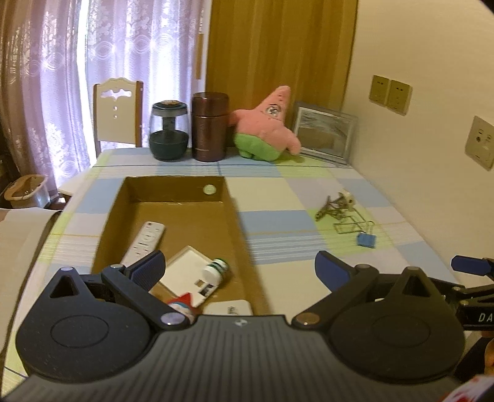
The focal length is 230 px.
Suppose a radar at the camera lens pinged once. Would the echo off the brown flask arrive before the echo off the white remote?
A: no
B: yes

A

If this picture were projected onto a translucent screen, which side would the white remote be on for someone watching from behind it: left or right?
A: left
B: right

B

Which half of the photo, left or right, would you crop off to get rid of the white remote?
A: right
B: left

B

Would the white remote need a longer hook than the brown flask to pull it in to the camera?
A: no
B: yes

A

